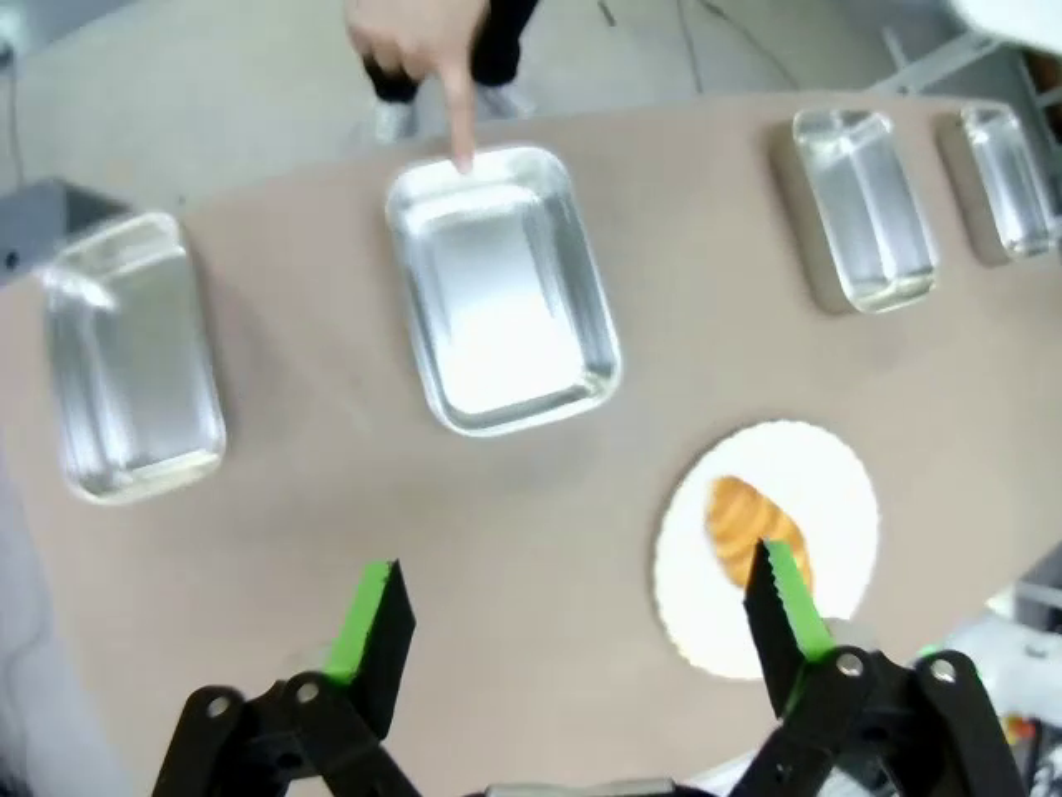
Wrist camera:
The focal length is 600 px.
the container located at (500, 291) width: 5.4 in
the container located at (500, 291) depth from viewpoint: 17.3 in
